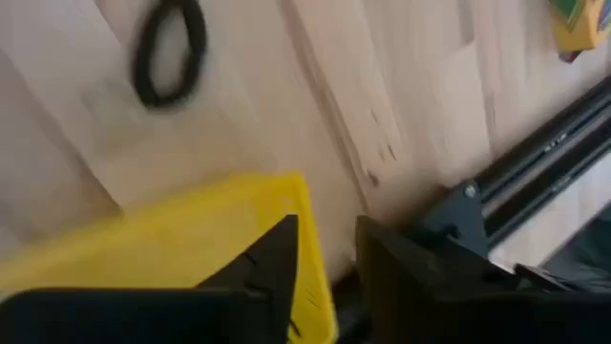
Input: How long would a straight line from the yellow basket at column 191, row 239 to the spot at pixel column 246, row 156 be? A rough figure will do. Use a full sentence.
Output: The distance of the yellow basket at column 191, row 239 from the spot at pixel column 246, row 156 is about 61 millimetres.
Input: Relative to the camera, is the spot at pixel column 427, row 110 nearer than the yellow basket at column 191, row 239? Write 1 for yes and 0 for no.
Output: 0
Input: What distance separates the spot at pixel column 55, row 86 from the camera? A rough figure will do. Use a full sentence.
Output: The distance between the lens and the spot at pixel column 55, row 86 is 144 millimetres.
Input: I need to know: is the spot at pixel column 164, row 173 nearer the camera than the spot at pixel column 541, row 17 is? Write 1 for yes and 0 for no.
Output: 1
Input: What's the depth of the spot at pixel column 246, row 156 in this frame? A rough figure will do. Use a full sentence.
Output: Relative to the camera, the spot at pixel column 246, row 156 sits at a depth of 193 millimetres.
